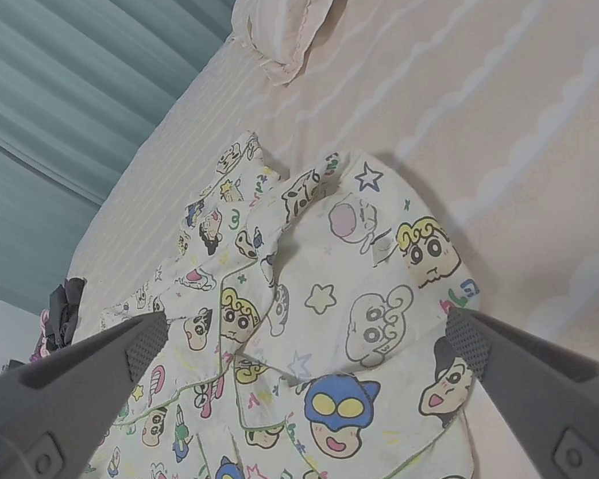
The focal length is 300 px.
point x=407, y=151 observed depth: 8.4in
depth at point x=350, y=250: 8.5in
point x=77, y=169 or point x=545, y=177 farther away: point x=77, y=169
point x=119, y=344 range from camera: 2.8in
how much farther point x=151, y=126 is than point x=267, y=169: 45.6in
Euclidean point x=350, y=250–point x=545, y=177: 5.3in
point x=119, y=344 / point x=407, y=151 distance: 8.5in
